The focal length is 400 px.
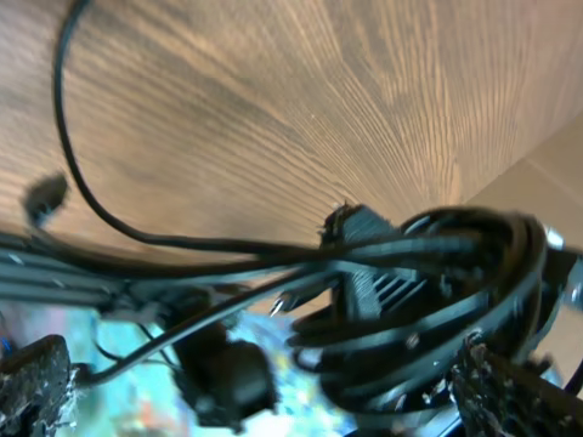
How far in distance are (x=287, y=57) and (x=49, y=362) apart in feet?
0.911

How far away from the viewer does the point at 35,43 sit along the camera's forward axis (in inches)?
7.92

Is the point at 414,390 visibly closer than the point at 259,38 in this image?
Yes

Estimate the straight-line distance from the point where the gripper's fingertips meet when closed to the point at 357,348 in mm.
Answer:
87

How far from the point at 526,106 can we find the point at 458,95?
0.230 m

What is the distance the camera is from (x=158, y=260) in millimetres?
411

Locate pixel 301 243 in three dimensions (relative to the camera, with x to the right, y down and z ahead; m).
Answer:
(0.014, 0.036, 0.578)

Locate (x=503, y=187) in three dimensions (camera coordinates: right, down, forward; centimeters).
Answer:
(45.1, -6.6, 87.1)

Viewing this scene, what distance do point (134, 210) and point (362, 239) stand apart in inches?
9.14

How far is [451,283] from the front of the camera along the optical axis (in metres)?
0.183

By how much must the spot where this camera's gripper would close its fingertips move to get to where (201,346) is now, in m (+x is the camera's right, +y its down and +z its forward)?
(-0.082, 0.092, 0.286)

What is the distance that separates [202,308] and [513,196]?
72.1 centimetres

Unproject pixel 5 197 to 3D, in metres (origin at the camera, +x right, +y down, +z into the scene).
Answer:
(-0.197, -0.015, 0.257)

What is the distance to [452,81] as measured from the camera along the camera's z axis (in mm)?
469

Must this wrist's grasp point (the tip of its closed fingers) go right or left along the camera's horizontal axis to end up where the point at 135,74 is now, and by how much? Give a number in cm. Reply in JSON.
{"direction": "left", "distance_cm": 9.3}

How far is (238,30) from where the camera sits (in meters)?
0.264

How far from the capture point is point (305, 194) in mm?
477

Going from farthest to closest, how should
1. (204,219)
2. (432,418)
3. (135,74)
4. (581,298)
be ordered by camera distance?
(204,219)
(135,74)
(581,298)
(432,418)

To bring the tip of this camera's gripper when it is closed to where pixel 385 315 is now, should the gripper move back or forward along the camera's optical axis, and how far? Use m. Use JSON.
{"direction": "forward", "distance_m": 0.083}

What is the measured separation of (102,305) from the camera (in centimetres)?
37.8

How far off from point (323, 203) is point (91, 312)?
11.80 inches

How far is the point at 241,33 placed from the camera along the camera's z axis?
10.52 inches

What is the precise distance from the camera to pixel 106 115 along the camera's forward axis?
0.256m

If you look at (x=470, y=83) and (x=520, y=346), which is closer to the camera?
(x=520, y=346)

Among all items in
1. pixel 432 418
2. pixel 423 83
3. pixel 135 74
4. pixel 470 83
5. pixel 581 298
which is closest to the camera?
pixel 432 418

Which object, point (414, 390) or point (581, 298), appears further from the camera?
point (581, 298)

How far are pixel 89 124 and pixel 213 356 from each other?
9.26 inches
